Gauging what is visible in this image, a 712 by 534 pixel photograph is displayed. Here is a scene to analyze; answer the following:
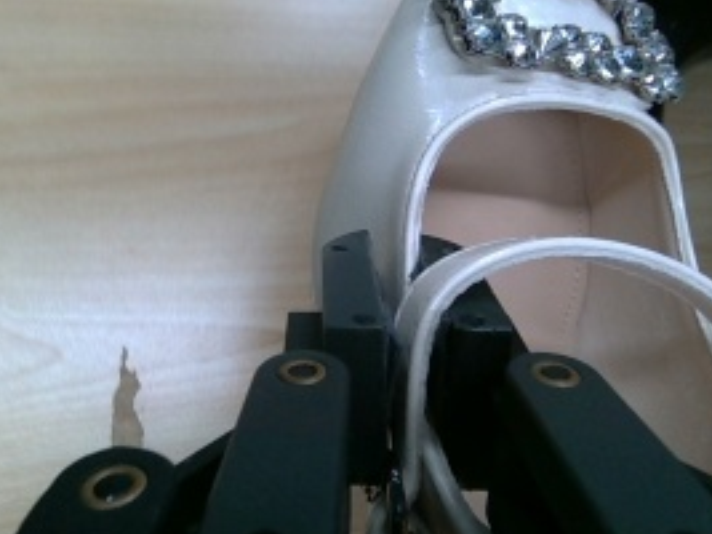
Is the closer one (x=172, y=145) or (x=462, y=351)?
(x=462, y=351)

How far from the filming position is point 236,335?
0.19 m

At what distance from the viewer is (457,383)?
8.6 centimetres

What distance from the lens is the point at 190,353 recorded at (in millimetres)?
186

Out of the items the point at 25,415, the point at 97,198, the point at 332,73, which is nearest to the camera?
the point at 25,415

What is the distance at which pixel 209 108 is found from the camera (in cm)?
21.4

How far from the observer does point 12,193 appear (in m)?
0.18

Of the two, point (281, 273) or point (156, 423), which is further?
point (281, 273)

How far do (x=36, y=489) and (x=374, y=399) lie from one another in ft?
0.43

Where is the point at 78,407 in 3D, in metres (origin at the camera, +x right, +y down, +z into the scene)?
(-0.085, 0.043, 0.172)

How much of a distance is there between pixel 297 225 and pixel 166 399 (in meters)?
0.07

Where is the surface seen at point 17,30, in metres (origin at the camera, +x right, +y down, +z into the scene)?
(-0.121, -0.084, 0.202)

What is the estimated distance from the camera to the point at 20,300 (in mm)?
176

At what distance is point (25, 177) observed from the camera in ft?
0.62

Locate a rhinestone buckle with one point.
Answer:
(548,17)

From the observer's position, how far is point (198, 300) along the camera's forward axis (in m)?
0.19

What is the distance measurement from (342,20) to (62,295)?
15.6 cm
